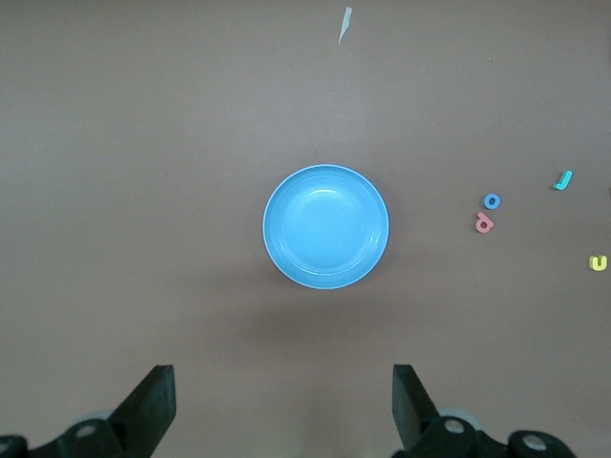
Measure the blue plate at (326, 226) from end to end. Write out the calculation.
True size ≈ 19.8 cm
Edge pixels: (263, 227), (389, 227)
Size in the image = 389 - 263 = 126 px
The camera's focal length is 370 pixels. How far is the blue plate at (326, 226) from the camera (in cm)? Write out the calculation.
Depth = focal length * true size / size in the image = 370 * 19.8 / 126 = 58.1 cm
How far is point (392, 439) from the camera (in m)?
0.658
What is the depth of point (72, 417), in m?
0.653
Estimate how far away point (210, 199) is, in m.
0.598
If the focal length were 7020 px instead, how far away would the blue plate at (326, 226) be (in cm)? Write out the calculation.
Depth = focal length * true size / size in the image = 7020 * 19.8 / 126 = 1103.1 cm
